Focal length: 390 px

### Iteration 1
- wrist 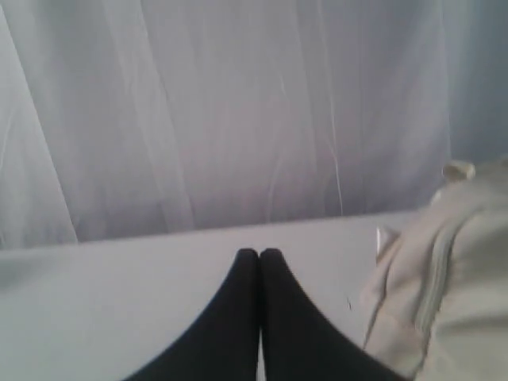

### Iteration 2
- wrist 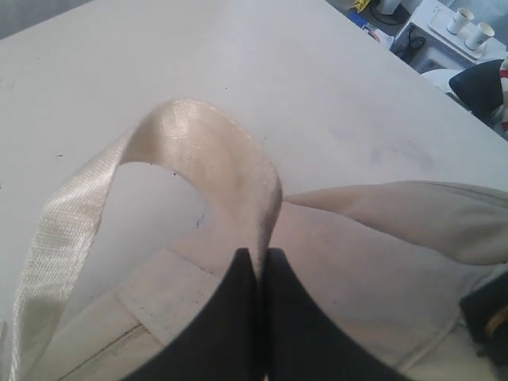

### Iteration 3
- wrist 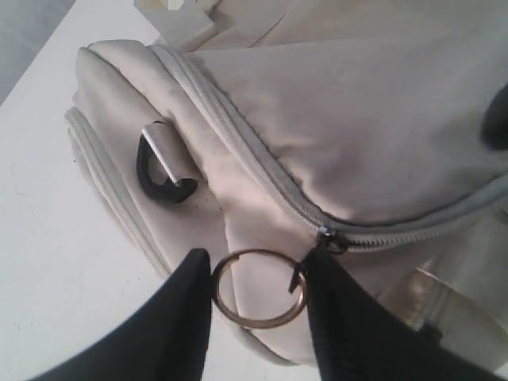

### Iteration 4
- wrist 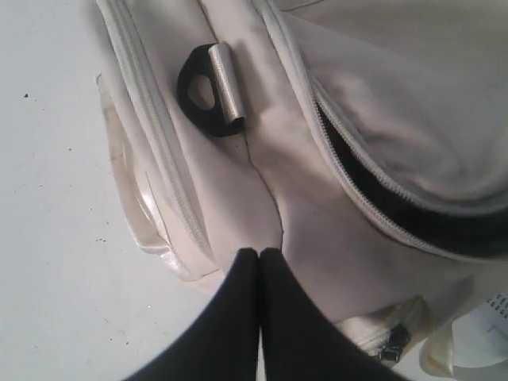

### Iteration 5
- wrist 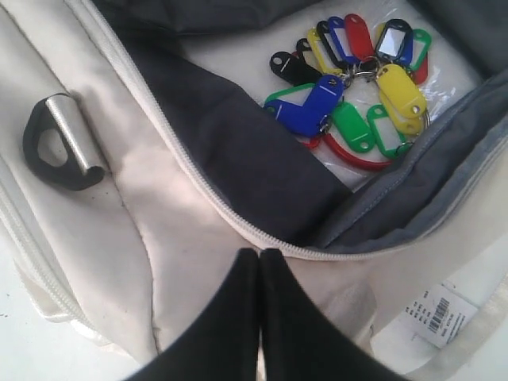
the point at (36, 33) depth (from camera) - 7.6 inches
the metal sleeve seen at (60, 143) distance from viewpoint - 6.9 inches
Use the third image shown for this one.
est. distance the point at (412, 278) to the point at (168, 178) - 4.7 inches
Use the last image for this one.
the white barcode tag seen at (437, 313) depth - 12.8 inches
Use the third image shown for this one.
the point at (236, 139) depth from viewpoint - 6.8 inches
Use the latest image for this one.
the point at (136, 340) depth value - 5.9 inches
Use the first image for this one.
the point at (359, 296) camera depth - 17.9 inches
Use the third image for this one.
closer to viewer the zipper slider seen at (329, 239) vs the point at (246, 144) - The zipper slider seen at (329, 239)
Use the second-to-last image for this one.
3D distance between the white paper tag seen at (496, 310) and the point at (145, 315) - 11.1 inches
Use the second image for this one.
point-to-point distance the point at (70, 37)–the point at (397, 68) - 17.5 inches
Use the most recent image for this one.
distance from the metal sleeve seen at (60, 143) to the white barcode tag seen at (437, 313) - 12.2 inches
